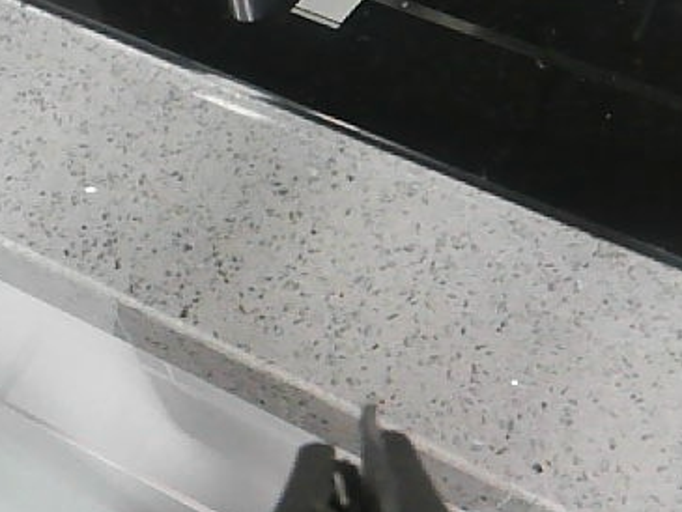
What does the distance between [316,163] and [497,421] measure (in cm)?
10.3

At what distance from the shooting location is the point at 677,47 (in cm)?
31.7

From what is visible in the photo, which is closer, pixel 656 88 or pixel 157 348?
pixel 157 348

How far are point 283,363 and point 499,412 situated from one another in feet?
0.209

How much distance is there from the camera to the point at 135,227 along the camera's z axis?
29.1 cm

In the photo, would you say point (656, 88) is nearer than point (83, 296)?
No

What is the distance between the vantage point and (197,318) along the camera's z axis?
276 millimetres

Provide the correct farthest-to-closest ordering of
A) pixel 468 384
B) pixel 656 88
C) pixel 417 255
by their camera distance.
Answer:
pixel 656 88 > pixel 417 255 > pixel 468 384

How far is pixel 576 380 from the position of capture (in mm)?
264

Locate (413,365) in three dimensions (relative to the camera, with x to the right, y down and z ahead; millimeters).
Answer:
(21, 32, 268)

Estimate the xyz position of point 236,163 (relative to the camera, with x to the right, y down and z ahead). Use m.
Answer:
(-0.035, -0.031, 0.303)

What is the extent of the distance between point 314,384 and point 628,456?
0.089 metres

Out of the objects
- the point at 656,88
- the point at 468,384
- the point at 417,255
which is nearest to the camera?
the point at 468,384

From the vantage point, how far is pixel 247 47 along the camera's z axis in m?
0.322

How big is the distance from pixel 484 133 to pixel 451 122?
0.038 feet

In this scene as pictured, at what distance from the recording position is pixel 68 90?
0.318 meters

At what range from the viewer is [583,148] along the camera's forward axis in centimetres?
29.8

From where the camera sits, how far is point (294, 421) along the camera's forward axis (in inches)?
10.87

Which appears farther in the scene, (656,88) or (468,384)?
(656,88)

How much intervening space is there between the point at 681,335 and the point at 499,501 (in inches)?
2.86

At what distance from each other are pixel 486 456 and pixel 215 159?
0.130 meters

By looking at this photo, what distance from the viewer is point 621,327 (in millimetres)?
271

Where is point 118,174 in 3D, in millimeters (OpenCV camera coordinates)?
(-73, -27, 301)
